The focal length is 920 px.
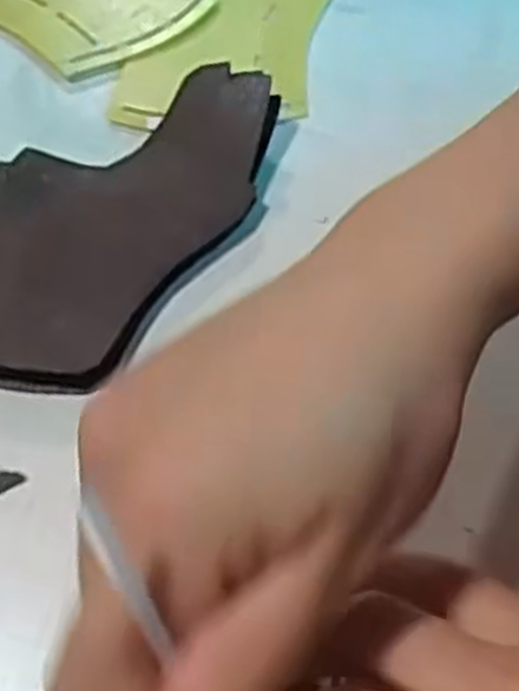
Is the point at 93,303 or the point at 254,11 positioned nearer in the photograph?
the point at 93,303

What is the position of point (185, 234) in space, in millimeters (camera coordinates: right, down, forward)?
(-25, -38, 325)

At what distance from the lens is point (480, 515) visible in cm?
28.4

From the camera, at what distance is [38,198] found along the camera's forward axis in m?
0.331

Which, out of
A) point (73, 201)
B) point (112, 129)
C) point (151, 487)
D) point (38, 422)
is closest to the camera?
point (151, 487)

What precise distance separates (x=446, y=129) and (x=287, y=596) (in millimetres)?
245

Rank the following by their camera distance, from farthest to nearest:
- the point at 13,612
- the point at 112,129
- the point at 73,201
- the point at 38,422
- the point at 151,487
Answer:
the point at 112,129, the point at 73,201, the point at 38,422, the point at 13,612, the point at 151,487

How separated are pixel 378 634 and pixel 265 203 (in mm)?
183

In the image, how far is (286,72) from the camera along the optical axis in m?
0.382

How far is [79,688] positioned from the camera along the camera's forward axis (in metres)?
0.173

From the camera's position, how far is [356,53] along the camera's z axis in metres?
0.388

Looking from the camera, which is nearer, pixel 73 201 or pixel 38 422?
pixel 38 422

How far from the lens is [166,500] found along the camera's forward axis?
6.66 inches

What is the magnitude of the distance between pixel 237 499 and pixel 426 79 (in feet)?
0.854

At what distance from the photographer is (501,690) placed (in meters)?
0.196

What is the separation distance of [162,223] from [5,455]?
0.097m

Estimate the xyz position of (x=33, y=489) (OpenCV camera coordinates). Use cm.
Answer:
(-7.0, 4.5, 28.8)

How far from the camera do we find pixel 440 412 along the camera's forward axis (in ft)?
0.630

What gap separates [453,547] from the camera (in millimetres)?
278

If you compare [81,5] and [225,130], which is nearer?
[225,130]

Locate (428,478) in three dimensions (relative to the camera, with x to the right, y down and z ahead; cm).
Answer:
(3.5, 2.8, 18.8)

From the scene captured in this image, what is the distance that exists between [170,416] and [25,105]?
22.9cm

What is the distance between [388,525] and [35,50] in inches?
11.09
